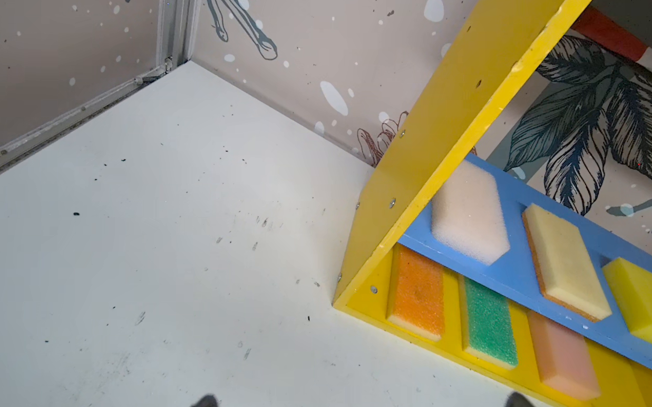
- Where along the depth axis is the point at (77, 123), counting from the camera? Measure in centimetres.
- 51.6 cm
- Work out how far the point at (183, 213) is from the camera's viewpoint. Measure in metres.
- 0.422 m
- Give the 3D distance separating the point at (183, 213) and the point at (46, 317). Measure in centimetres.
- 14.9 cm
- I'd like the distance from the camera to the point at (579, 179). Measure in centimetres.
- 56.9 cm
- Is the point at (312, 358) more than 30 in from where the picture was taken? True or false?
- false
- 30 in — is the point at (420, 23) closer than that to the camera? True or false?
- true
